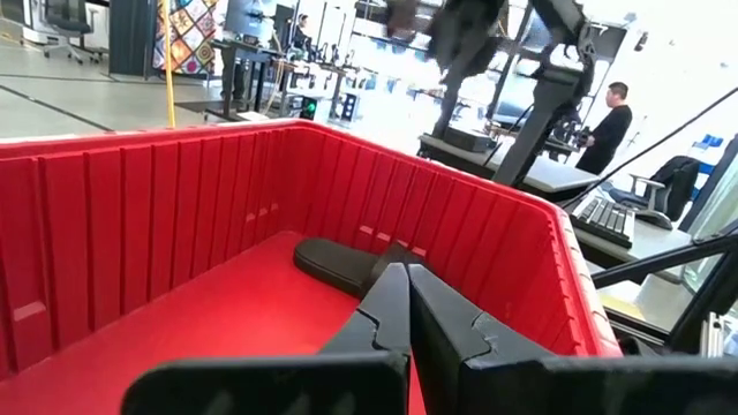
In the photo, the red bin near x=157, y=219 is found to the left of the gripper.
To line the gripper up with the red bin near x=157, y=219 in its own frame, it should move 22.7 cm left and 8.0 cm down.
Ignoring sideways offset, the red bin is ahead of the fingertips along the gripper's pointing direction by 25.0 cm.
